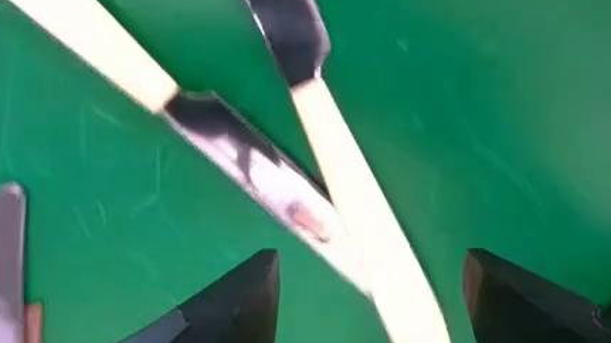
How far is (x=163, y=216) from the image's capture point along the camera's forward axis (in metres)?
0.158

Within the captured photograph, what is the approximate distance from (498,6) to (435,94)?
2.9cm

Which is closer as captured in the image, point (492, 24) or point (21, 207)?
point (492, 24)

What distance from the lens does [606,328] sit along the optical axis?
0.064 meters

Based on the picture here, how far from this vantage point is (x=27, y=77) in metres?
0.142

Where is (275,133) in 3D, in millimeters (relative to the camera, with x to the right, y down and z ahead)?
(-9, -11, 144)

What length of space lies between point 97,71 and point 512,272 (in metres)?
0.123

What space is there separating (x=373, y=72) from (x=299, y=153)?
0.110 feet

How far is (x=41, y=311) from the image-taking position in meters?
0.180

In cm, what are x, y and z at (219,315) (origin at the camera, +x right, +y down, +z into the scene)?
(-1.3, 2.2, 7.1)

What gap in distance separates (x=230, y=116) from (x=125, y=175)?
0.135ft

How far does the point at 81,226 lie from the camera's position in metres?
0.162

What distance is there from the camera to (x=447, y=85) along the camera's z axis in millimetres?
138

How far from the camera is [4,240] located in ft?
0.547

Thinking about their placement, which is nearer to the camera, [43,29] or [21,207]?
[43,29]

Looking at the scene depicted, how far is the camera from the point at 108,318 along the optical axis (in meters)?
0.178

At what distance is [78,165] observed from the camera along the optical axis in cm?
15.2

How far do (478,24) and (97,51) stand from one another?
0.107 meters

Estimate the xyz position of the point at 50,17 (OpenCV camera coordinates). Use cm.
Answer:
(-6.8, -4.1, 13.1)
